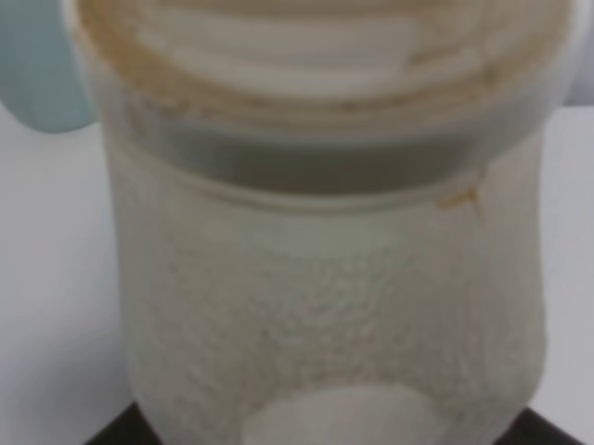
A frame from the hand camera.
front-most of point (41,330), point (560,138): point (41,330)
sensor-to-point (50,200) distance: 30 centimeters
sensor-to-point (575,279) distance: 26 centimeters
